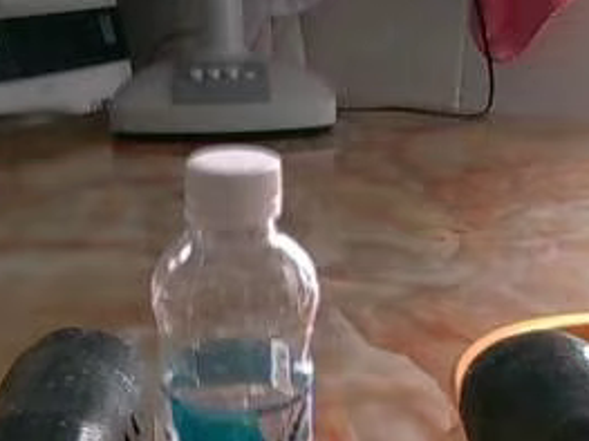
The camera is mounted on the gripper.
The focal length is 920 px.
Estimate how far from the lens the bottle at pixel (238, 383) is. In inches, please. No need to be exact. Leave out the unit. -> 11
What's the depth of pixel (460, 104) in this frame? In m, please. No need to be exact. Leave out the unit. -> 1.10
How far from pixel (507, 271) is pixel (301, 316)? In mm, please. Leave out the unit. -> 301
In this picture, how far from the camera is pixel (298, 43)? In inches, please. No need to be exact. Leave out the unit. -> 46
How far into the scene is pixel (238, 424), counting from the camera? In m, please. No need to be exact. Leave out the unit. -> 0.28
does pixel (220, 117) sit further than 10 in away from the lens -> Yes.
